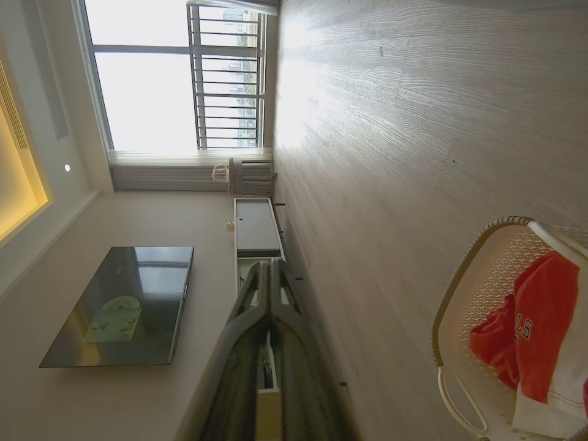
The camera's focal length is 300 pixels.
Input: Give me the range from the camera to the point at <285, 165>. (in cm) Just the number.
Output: 292.3
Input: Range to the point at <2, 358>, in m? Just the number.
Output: 1.747
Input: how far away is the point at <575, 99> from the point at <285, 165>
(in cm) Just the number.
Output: 254.0
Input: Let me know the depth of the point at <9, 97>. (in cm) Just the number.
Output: 254.7
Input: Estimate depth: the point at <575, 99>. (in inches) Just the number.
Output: 17.9
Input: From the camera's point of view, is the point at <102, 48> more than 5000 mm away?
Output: no
